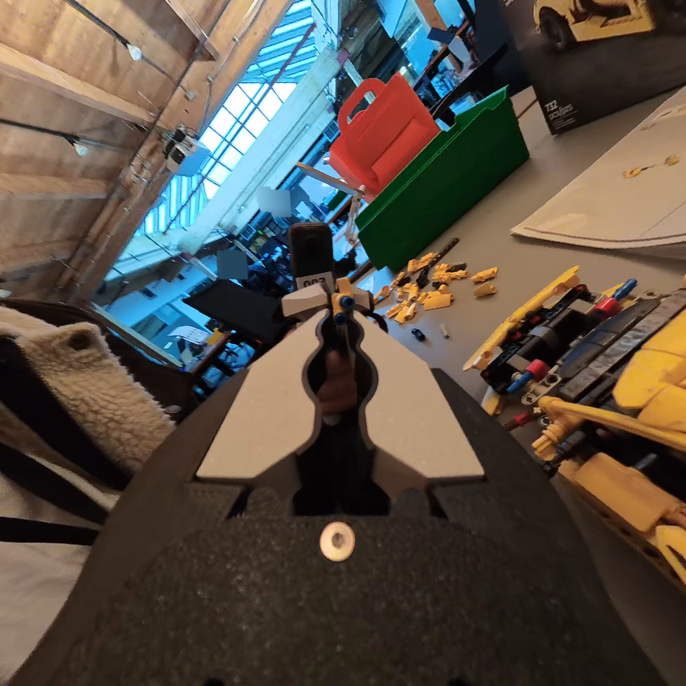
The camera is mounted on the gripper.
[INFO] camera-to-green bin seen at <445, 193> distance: 45.6cm
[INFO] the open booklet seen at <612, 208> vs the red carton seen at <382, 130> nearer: the open booklet
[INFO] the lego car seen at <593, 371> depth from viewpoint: 12.7cm
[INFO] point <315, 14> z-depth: 496.0cm
